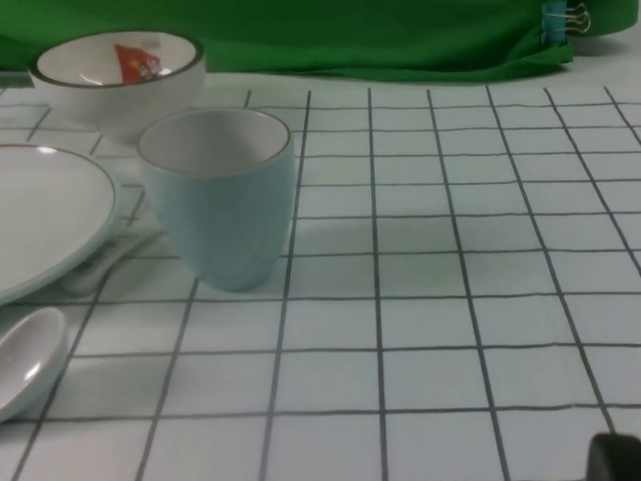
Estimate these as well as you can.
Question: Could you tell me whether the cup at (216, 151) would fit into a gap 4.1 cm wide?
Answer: No

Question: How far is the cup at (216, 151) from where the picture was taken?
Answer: 37.8 cm

